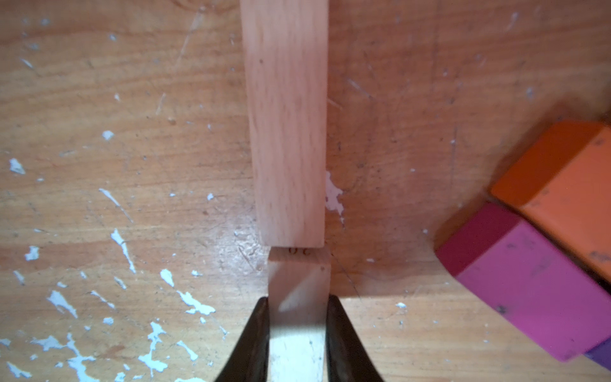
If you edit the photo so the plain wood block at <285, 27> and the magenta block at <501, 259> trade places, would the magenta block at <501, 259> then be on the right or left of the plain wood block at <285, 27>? left
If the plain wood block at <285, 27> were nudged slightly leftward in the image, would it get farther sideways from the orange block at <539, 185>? yes
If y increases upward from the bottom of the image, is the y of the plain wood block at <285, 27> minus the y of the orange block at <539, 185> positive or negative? positive
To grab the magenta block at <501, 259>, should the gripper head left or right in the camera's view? right
